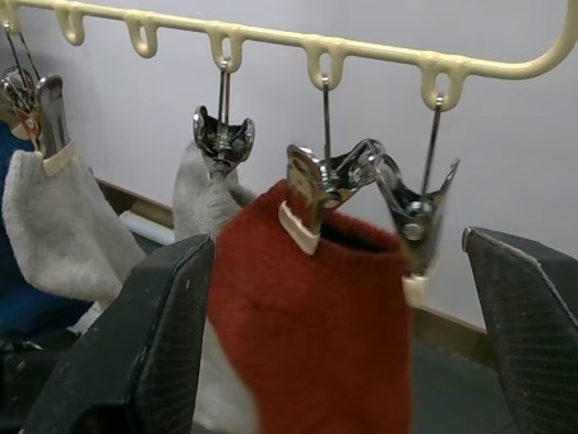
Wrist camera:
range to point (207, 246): 10.1 centimetres.
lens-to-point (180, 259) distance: 8.7 centimetres.
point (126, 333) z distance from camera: 7.0 centimetres.
